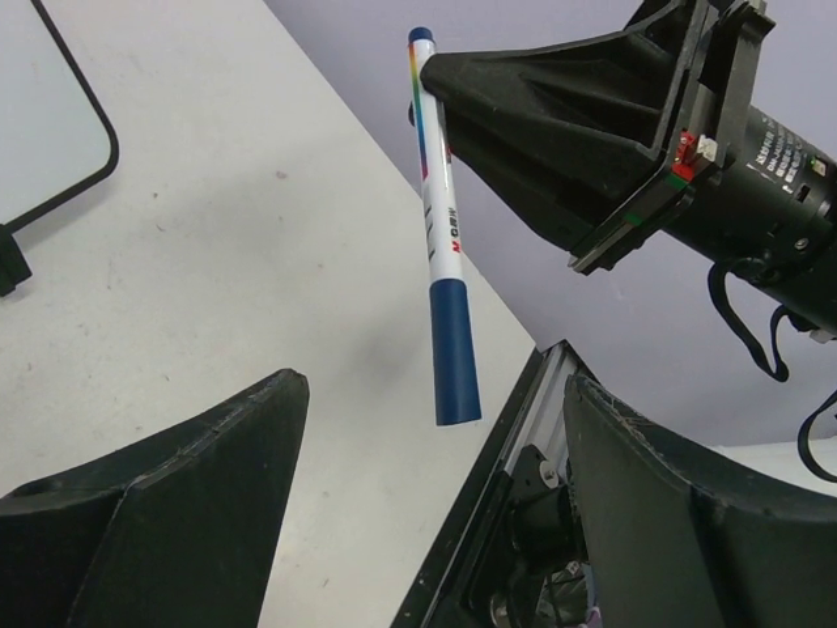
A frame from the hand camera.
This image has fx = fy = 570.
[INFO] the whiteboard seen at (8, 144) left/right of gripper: left
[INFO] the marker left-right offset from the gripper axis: 0.2 inches to the right
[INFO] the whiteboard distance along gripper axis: 7.1 inches
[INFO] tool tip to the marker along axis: 0.5 inches
